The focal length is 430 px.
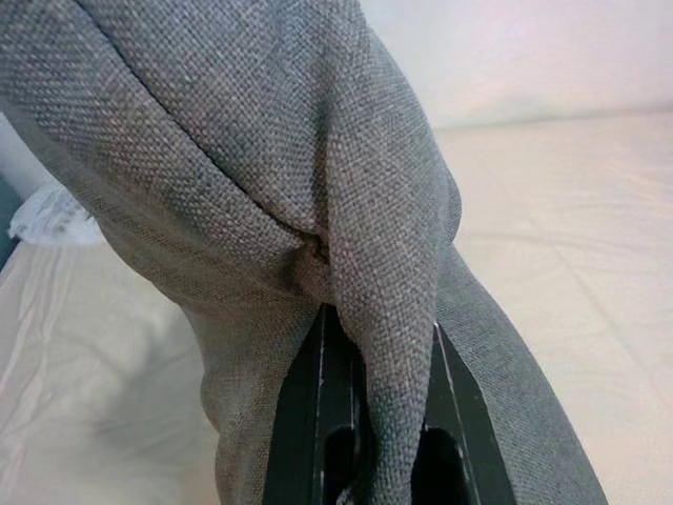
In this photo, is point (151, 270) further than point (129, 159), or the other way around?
point (151, 270)

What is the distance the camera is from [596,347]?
1.663ft

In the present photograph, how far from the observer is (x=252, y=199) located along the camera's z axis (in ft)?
0.23

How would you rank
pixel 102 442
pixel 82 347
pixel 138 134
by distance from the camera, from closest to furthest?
1. pixel 138 134
2. pixel 102 442
3. pixel 82 347

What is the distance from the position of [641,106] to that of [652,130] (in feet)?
0.29

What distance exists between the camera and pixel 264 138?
0.223ft

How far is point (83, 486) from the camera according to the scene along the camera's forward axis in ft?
1.57

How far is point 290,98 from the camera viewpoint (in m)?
0.07

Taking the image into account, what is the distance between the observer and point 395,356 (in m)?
0.07

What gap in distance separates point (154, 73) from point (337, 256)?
38 millimetres

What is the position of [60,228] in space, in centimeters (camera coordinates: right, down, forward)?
(-52.2, -4.1, 79.6)

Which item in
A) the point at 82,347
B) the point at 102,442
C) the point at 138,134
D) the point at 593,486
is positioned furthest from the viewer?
the point at 82,347

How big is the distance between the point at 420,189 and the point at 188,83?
0.04 m

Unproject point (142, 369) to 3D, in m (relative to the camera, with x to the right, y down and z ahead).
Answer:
(-0.267, 0.161, 0.577)

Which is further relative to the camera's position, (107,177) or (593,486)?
(593,486)

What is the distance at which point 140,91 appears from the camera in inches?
2.47

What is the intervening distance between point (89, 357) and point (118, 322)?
0.199 feet

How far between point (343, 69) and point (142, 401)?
0.58 meters

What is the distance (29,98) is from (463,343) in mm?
102

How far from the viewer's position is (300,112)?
2.76 inches

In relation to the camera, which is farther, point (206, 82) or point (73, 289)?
point (73, 289)

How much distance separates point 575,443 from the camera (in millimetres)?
115

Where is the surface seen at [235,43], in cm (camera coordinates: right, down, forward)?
(-1.6, -3.2, 6.5)
